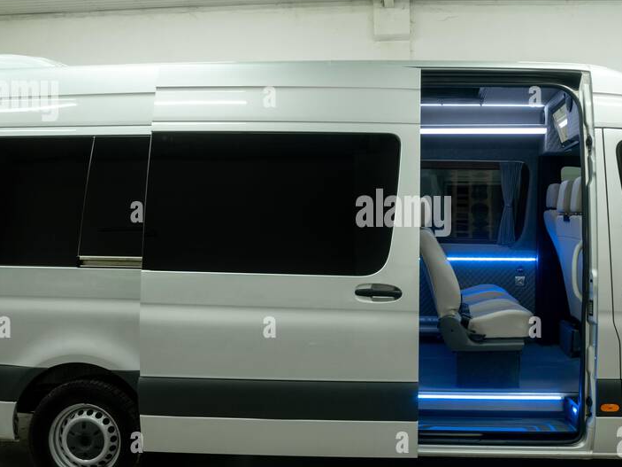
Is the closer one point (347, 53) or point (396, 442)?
point (396, 442)

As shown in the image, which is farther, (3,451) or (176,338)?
(3,451)

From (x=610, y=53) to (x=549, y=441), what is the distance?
5.40m

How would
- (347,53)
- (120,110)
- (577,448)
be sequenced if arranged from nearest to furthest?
(577,448), (120,110), (347,53)

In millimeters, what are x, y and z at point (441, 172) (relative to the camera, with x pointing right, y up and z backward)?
(1243, 577, -5665)

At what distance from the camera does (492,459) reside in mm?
3618

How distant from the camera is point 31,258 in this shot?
134 inches

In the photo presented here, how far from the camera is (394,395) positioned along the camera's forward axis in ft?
9.76

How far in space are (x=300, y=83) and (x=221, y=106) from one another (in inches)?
16.8

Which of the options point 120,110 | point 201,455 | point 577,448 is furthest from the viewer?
point 201,455

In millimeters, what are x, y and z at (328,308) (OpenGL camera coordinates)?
(98, -378, -3045)

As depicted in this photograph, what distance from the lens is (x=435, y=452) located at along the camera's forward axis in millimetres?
2982

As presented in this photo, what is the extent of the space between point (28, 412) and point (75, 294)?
0.72m

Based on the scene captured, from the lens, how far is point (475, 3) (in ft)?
23.3

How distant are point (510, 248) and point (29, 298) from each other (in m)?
3.88

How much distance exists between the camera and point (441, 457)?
11.1ft

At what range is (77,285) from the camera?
3.34 metres

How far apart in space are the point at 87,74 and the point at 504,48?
507 centimetres

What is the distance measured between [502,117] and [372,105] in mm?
2700

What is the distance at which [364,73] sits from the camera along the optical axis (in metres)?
3.18

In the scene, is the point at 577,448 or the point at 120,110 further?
the point at 120,110

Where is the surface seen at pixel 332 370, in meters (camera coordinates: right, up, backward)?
(0.11, -0.69, -3.03)

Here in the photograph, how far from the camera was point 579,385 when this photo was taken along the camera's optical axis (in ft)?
11.0
